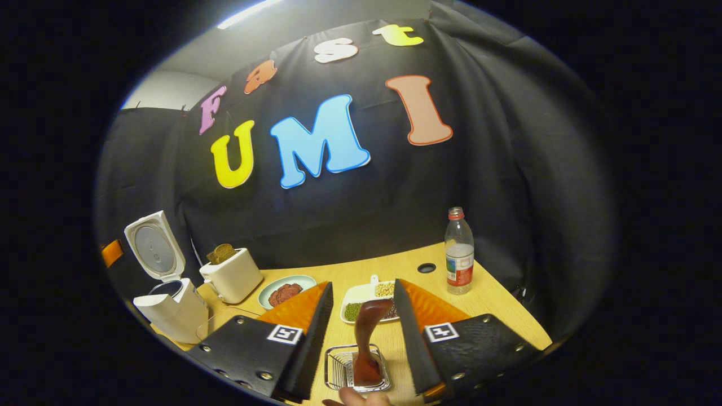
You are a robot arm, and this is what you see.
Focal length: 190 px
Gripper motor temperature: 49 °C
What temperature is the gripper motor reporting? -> 49 °C
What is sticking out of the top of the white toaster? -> Something brown, like bread slices
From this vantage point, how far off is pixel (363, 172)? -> 54.8 centimeters.
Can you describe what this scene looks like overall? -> A wide fisheye view shows a gripper reaching over a tabletop with kitchen items and food on it, including a toaster, a plate and a bottle. Behind the table hangs black fabric decorated with large colourful letters. The edges of the picture are dark because of the round lens.
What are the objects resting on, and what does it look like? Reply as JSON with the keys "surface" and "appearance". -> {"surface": "table", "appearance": "light wood"}
